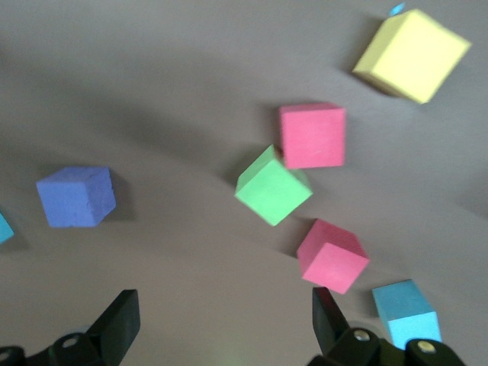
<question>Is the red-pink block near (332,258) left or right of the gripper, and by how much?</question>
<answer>11.7 cm to the right.</answer>
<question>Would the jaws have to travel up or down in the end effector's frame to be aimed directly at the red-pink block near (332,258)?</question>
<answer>Down.</answer>
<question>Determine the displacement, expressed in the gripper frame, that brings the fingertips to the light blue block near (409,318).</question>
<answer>22.3 cm to the right / 13.7 cm down / 19.6 cm forward.</answer>
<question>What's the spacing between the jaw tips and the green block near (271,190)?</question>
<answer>Approximately 17.4 cm.</answer>
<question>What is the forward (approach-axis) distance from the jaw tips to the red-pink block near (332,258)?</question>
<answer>Approximately 18.3 cm.</answer>
